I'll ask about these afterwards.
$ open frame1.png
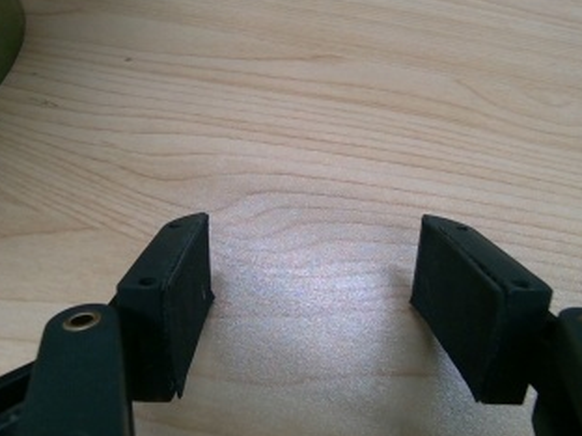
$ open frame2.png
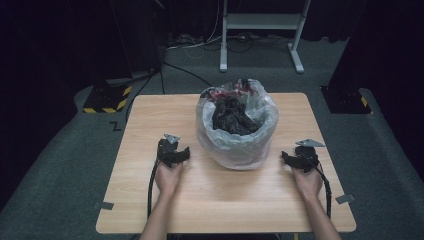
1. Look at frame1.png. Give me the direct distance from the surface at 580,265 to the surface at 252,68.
~12 centimeters
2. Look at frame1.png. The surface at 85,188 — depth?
~12 centimeters
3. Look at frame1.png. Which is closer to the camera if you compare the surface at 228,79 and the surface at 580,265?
The surface at 580,265
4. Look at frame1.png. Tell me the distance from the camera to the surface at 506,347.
~7 centimeters
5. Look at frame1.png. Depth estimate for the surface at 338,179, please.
~13 centimeters
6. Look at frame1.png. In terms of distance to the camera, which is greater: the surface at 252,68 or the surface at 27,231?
The surface at 252,68
